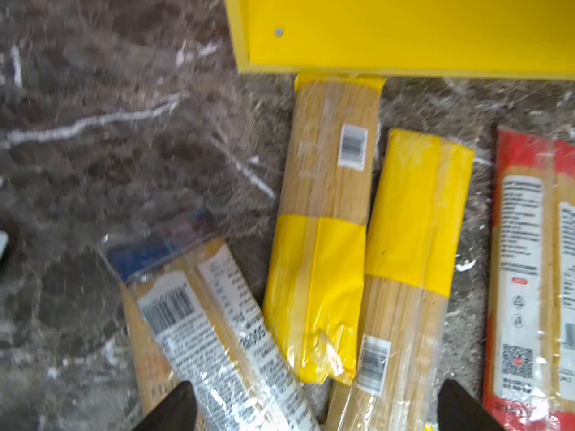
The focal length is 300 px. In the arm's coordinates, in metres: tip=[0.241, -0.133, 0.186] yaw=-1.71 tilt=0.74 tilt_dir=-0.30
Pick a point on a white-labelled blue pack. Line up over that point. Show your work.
White-labelled blue pack: at (228, 355)
Going straight down, the gripper lands at: (288, 344)
Gap right in the picture ~ -0.042 m
Gap up in the picture ~ -0.004 m
Picture right, in the arm's axes = (cos(yaw), sin(yaw)) = (cos(-1.71), sin(-1.71)) = (-0.139, -0.990)
Picture up, in the arm's axes = (-sin(yaw), cos(yaw)) = (0.990, -0.139)
Move = gap right * picture right + gap up * picture up = -0.042 * (-0.139, -0.990) + (-0.004) * (0.990, -0.139) = (0.002, 0.042) m
Target = tip + move = (0.241, -0.133) + (0.002, 0.042) = (0.243, -0.091) m
Length of the move = sqrt(0.002**2 + 0.042**2) = 0.042 m
Lined up before the move (within 0.02 m)? 0.042 >= 0.02, so no
